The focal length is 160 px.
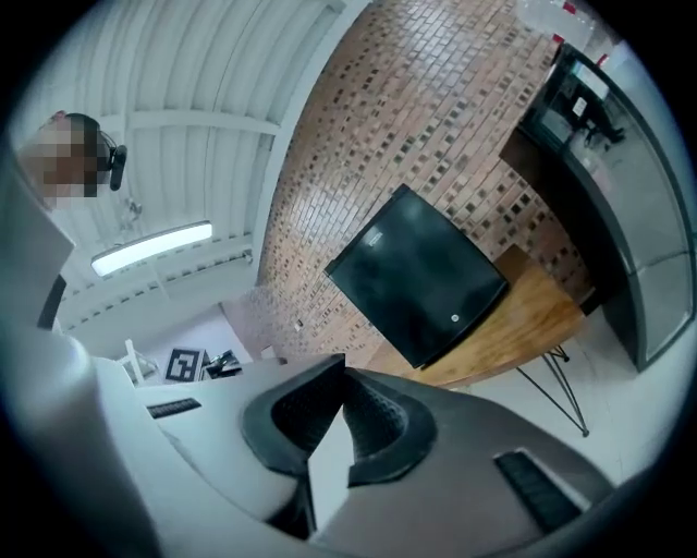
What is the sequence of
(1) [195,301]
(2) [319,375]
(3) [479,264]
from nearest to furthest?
(2) [319,375] → (3) [479,264] → (1) [195,301]

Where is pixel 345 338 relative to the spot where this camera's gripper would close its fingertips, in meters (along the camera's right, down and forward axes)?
(0.009, 0.652, 1.548)

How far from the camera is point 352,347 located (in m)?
1.640

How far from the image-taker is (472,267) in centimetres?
42.4

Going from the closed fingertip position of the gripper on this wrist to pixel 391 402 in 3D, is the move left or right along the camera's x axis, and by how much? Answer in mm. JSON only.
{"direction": "right", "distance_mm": 28}

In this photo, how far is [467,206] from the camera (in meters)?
0.719

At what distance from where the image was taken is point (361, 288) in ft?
1.750

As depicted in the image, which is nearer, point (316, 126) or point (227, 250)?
point (316, 126)

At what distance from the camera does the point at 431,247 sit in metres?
0.462

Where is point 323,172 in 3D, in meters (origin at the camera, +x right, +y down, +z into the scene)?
(-0.166, -0.763, 1.155)

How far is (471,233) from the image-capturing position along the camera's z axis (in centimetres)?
75.3

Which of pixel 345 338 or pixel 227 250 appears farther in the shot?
pixel 227 250

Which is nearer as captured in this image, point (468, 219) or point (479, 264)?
point (479, 264)

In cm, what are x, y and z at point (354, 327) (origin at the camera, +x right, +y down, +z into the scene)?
(8.5, 53.5, 151.6)

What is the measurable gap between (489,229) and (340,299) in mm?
1243

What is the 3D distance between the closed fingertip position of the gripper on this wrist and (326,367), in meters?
0.016

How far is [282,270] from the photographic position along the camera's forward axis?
1.939 meters

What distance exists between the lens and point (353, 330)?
1.543 m

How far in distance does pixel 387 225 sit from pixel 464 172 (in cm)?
63.2

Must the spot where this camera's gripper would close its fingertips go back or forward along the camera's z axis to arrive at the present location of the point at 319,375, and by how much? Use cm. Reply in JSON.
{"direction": "back", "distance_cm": 2.1}

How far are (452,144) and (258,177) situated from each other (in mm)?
2018

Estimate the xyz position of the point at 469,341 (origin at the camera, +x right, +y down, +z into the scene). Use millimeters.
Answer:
(364, 206, 392)

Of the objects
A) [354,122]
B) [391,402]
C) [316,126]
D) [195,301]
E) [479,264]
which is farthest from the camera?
[195,301]

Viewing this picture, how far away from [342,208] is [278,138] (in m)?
1.070

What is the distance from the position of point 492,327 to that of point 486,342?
0.054 metres

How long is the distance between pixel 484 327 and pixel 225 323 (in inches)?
236.88

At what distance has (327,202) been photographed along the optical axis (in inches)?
48.61
